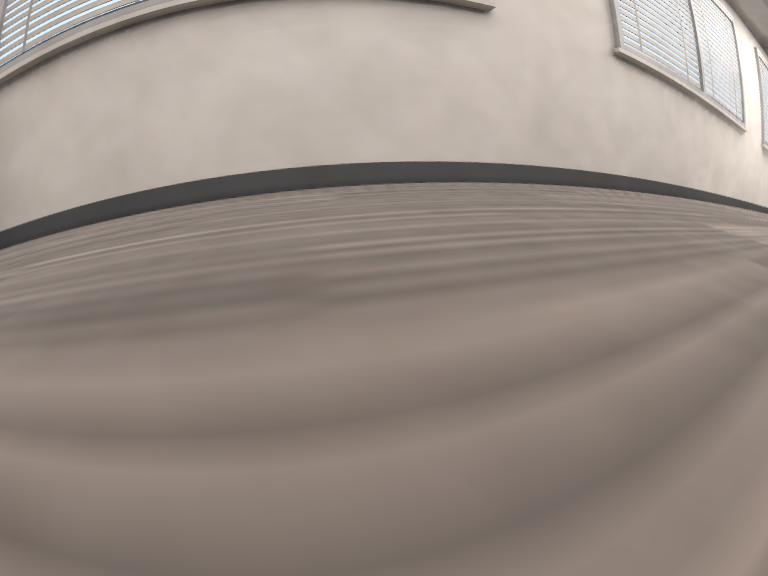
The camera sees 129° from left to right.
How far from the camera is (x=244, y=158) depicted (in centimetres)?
127.7

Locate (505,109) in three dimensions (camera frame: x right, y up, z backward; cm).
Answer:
(60.2, 88.4, -145.3)

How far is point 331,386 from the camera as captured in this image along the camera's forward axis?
0.141 meters

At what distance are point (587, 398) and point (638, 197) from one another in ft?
5.704

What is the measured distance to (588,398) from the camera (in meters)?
0.121

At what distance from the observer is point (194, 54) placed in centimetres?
105.2

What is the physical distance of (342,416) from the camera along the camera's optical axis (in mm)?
123

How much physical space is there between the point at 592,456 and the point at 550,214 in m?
0.599

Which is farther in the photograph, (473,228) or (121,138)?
(121,138)

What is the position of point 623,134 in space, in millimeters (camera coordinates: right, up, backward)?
(1541, 988, -1653)

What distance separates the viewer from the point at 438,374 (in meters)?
0.147

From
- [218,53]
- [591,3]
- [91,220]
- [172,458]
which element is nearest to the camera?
[172,458]

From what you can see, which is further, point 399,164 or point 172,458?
point 399,164

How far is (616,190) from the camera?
5.603 ft

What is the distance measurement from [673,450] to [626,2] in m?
2.822

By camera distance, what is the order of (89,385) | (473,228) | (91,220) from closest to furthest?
(89,385) → (473,228) → (91,220)

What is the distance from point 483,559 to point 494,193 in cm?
104.3

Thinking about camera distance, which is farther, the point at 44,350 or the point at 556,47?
the point at 556,47

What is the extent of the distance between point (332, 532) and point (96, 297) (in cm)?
32.8

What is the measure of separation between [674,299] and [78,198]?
6.399 feet

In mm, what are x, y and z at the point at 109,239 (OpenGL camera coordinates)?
(-640, 113, -607)

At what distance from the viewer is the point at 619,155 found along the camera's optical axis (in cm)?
169.6

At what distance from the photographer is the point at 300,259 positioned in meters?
0.334
